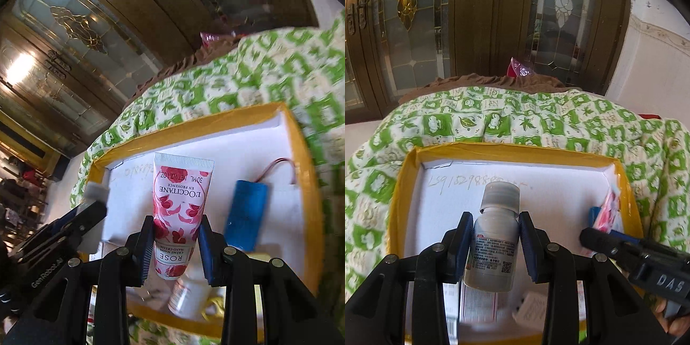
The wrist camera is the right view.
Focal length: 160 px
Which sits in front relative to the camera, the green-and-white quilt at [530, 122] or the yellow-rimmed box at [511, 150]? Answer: The yellow-rimmed box.
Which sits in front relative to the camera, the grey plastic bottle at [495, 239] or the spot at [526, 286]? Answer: The grey plastic bottle at [495, 239].
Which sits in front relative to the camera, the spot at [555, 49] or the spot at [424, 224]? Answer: The spot at [424, 224].
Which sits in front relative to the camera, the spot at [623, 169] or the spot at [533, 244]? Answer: The spot at [533, 244].
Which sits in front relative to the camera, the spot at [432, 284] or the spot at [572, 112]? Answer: The spot at [432, 284].
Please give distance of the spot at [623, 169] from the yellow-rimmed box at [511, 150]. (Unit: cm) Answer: 18.7 cm.
